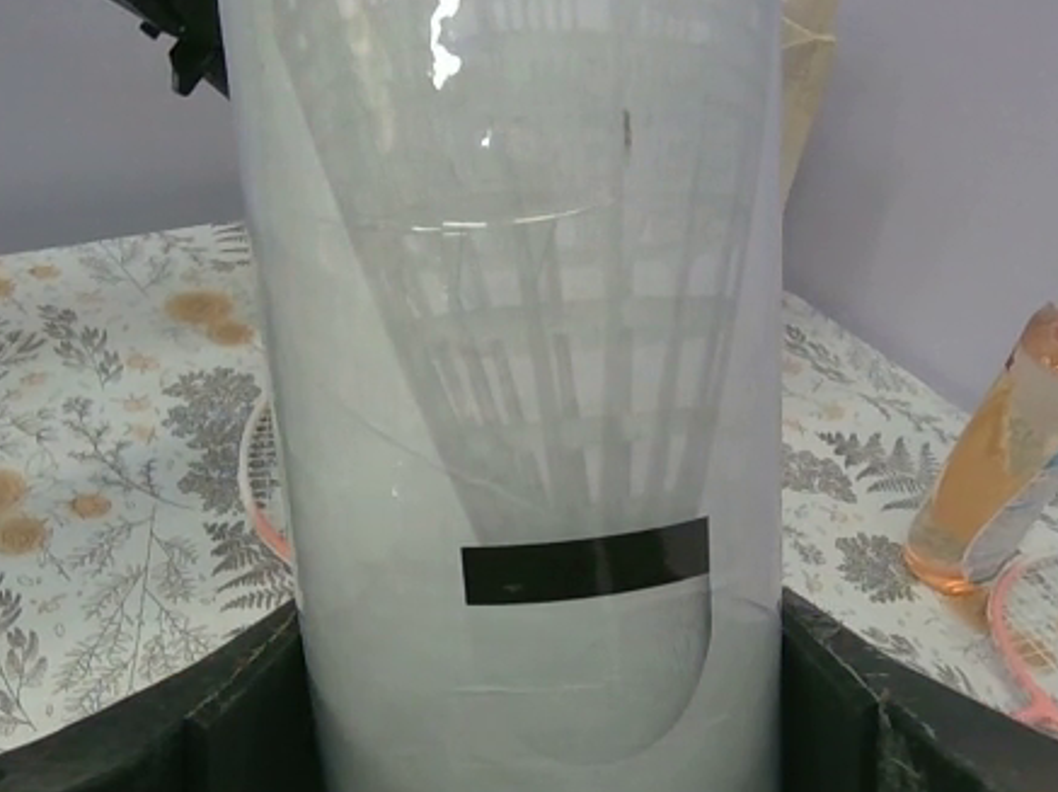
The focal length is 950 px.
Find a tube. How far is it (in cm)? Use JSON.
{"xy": [524, 504], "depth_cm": 9.1}
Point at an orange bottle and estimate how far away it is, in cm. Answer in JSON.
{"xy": [1020, 444], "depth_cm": 50.7}
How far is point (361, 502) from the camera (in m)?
0.095
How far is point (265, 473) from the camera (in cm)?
56.2
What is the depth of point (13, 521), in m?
0.505
